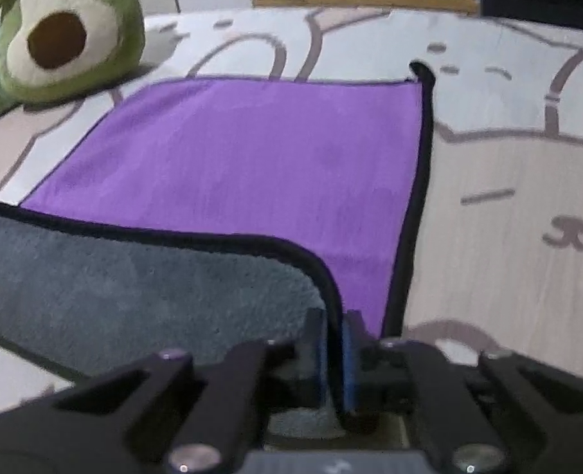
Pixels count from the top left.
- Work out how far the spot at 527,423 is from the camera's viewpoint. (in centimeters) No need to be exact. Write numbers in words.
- Six centimetres.
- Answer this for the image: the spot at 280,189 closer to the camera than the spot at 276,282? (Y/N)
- N.
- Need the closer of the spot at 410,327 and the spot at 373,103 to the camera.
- The spot at 410,327.
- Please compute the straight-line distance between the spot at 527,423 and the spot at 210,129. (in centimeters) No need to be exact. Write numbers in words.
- Thirty-four centimetres.
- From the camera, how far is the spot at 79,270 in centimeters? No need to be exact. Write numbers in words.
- Twenty centimetres.
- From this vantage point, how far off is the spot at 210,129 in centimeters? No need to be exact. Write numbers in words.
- Thirty-six centimetres.
